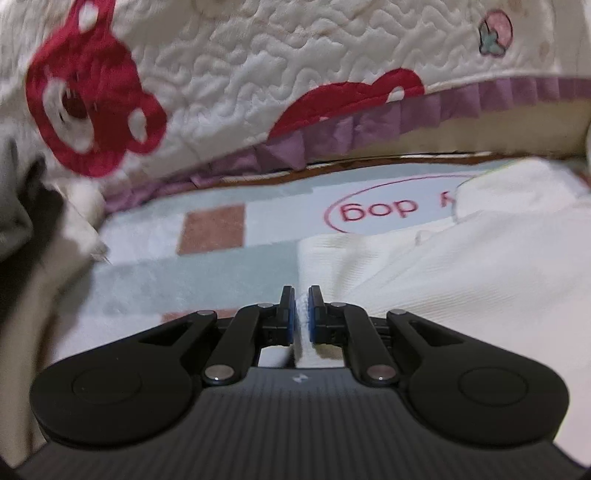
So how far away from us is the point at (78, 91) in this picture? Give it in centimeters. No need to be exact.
23cm, roughly.
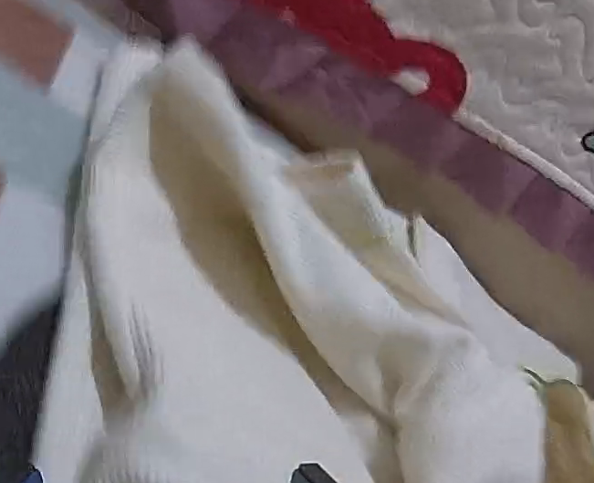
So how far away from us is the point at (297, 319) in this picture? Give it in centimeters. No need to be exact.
28cm, roughly.
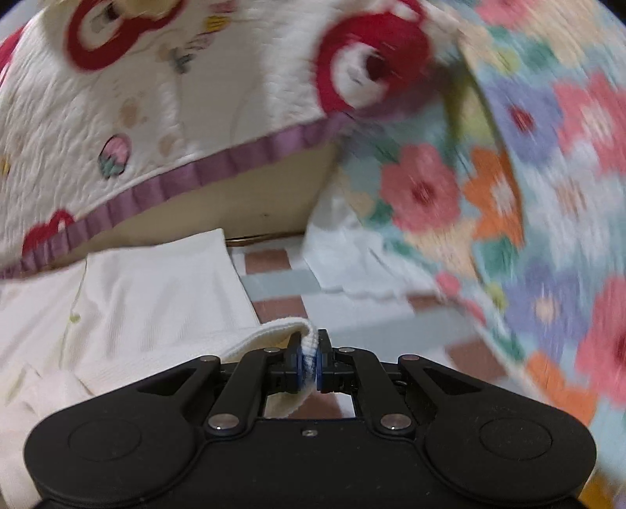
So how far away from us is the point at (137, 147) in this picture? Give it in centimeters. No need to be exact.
39cm, roughly.
